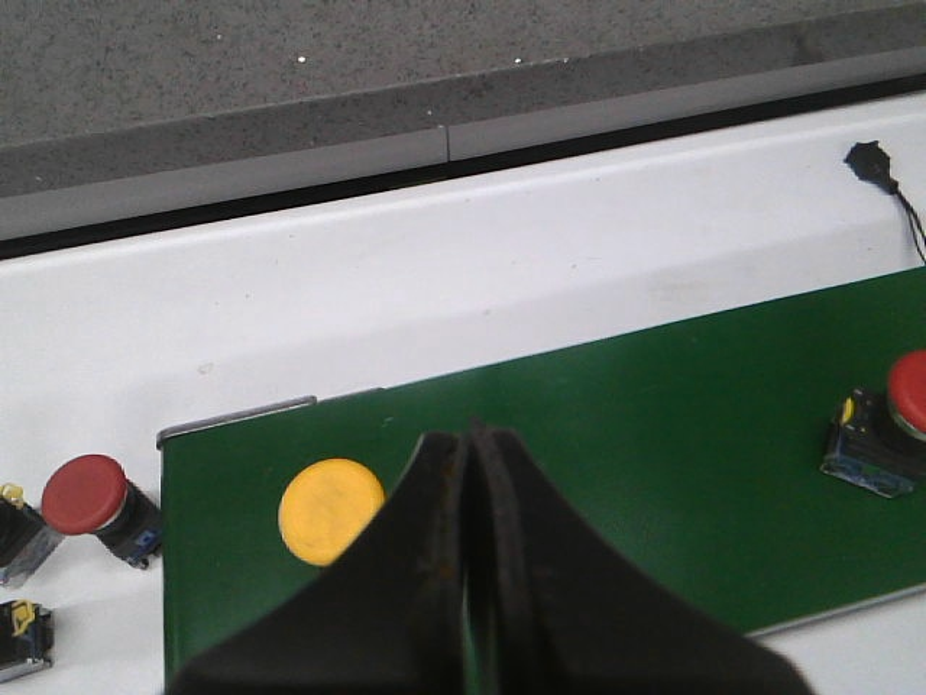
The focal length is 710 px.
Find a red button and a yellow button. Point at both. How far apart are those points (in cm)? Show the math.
Red button: at (84, 493), depth ≈ 32.8 cm
Yellow button: at (329, 503), depth ≈ 27.3 cm
Offset in the image plane ≈ 12.3 cm
Depth offset = 32.8 - 27.3 = 5.5 cm
Total distance = √(offset in the image plane² + depth offset²) = √(12.3² + 5.5²) = 13.5 cm
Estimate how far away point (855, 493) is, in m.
0.321
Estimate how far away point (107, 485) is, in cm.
33.0
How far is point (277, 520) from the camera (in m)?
0.325
